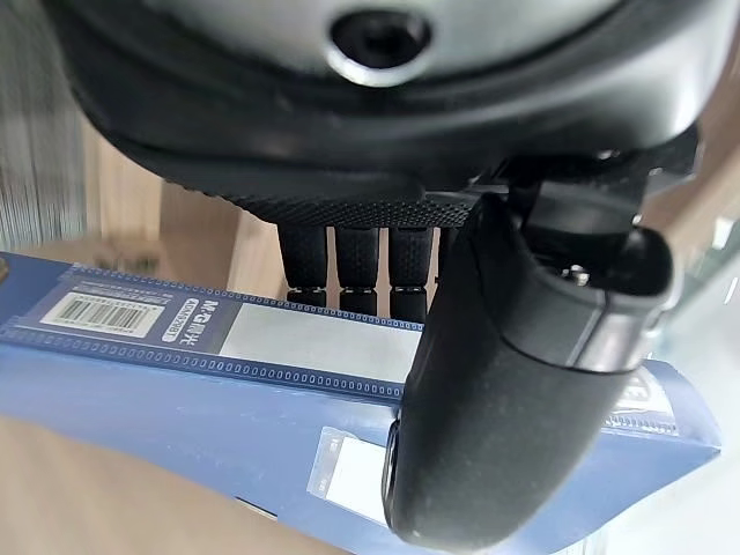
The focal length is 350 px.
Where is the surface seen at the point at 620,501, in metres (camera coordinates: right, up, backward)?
(0.094, -0.084, -0.141)

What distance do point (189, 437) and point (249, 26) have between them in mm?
149

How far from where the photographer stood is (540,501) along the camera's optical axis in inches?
2.62

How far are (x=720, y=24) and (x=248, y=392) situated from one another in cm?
12.9

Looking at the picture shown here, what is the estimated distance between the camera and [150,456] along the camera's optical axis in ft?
0.510

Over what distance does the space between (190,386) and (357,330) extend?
0.058 meters

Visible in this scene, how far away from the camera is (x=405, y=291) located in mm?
148

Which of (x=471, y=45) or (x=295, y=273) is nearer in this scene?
(x=471, y=45)

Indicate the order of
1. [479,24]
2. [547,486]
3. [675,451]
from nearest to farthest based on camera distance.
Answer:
[479,24], [547,486], [675,451]

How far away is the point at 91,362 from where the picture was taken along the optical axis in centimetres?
11.1

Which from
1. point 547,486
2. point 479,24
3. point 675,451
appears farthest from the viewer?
point 675,451

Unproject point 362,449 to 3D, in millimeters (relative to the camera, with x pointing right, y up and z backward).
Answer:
(-9, -60, -134)

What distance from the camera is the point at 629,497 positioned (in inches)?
5.45

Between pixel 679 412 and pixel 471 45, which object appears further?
pixel 679 412

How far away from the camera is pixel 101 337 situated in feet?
0.379

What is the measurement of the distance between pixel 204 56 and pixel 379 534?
21.7cm

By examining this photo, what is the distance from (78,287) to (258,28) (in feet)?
0.434

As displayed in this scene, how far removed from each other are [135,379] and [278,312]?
0.162 ft

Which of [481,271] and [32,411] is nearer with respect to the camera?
[481,271]

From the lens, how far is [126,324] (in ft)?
0.388

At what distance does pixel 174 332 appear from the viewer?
0.117 meters

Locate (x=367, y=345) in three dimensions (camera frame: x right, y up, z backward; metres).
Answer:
(-0.007, -0.019, -0.122)

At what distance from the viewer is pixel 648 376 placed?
12.6 cm
